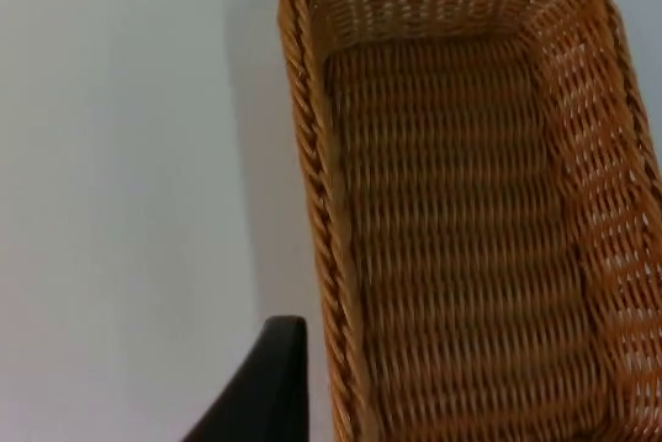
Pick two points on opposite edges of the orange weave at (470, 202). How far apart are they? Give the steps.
Physical size ~ 18.2 cm
Endpoints: (312, 225), (660, 176)
Apparent size = sqrt((660 - 312)**2 + (225 - 176)**2) = 351 px
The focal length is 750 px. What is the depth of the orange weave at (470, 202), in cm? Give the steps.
Depth = focal length * physical size / apparent size = 750 * 18.2 / 351 = 38.9 cm
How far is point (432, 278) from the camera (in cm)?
40.0
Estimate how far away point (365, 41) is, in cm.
44.6
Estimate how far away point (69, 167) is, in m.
0.408
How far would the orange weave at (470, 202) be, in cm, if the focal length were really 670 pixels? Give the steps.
Depth = focal length * physical size / apparent size = 670 * 18.2 / 351 = 34.7 cm
